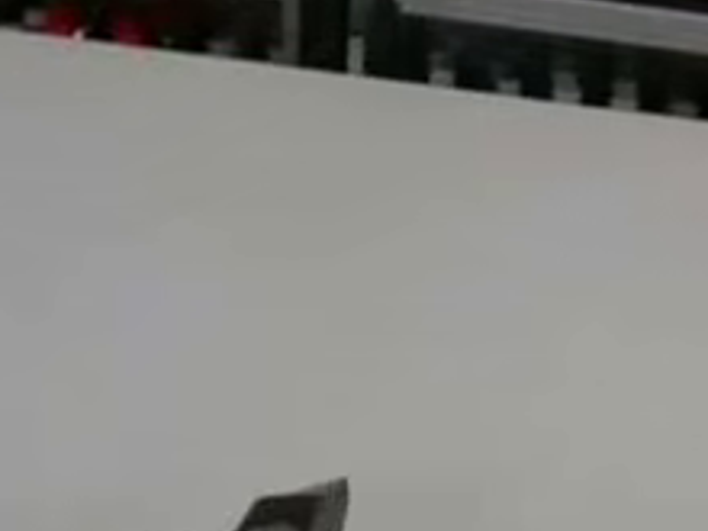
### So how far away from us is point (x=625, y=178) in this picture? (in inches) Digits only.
21.3

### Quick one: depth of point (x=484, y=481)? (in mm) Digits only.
341

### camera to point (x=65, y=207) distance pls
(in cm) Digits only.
48.1

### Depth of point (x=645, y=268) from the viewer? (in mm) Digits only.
462

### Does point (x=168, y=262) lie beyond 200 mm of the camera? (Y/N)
Y

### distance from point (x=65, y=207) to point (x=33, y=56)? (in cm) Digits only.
17.6

